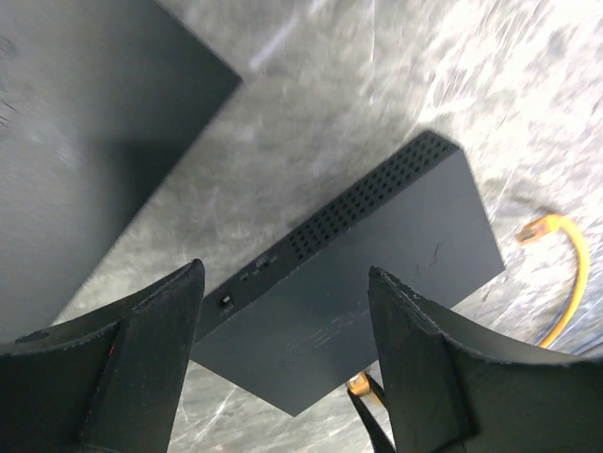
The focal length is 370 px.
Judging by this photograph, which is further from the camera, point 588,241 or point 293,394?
point 588,241

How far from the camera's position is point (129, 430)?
0.09m

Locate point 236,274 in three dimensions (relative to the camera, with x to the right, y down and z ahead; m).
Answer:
(-0.033, 0.023, 0.188)

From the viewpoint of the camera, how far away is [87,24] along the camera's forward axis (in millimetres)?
99

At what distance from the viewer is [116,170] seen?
0.12 meters

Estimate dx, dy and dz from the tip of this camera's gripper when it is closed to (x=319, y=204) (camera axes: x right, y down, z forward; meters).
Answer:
(0.016, -0.030, 0.032)

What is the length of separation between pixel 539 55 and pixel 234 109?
0.486 ft

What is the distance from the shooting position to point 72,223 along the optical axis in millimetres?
126

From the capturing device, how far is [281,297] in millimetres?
172

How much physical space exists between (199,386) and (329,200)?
0.14 m

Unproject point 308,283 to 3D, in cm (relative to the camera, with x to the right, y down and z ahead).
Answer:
(0.4, 2.6, 17.3)

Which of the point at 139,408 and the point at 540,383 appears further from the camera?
the point at 139,408

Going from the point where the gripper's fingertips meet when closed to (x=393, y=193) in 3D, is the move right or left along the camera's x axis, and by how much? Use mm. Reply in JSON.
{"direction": "right", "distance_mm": 47}

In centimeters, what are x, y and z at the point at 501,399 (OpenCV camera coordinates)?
(2.9, 2.4, 5.2)

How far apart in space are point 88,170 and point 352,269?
0.384 ft

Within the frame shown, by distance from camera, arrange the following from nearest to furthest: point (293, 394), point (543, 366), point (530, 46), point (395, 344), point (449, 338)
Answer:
point (543, 366)
point (449, 338)
point (395, 344)
point (530, 46)
point (293, 394)

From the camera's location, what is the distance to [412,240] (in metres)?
0.18

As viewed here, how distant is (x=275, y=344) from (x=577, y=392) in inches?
6.30

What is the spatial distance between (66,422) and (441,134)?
18.0 cm

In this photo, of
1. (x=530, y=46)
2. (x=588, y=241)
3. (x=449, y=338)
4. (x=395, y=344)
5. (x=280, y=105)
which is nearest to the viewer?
(x=449, y=338)

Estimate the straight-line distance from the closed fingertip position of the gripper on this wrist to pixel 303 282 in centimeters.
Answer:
2.5

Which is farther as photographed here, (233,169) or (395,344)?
(233,169)

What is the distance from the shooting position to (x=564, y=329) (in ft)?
1.11

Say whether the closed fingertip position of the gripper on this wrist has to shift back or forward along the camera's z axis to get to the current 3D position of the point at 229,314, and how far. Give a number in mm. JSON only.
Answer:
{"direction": "forward", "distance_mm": 22}

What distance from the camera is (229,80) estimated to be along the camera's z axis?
0.383 ft

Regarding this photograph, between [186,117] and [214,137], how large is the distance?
0.03m

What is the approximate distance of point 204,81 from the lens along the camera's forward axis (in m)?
0.12
